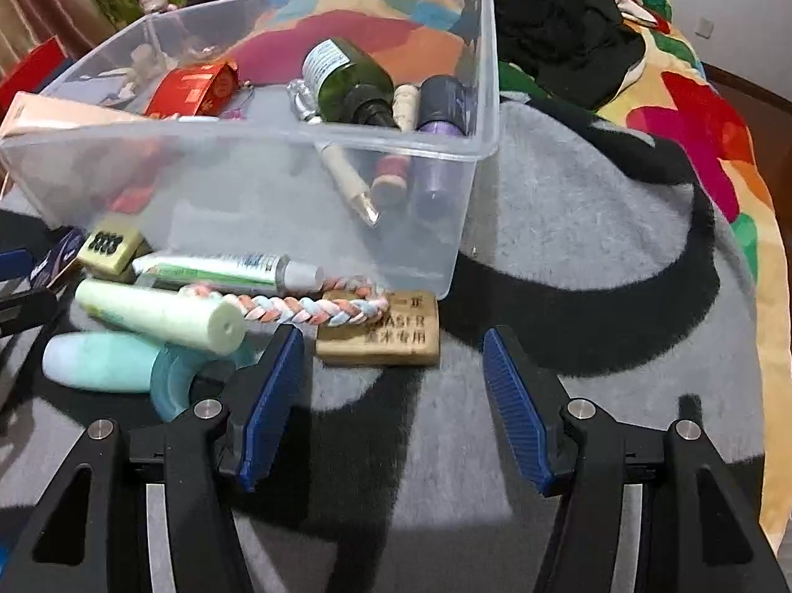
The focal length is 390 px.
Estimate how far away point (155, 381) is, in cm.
10.3
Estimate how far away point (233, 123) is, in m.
0.095
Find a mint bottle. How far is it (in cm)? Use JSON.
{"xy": [94, 362], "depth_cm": 10.8}
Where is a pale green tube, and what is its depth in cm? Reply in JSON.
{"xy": [163, 312], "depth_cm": 10.3}
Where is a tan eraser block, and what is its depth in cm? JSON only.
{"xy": [380, 331], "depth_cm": 12.0}
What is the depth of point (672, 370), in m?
0.112
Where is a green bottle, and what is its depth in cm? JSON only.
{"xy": [349, 79], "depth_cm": 17.8}
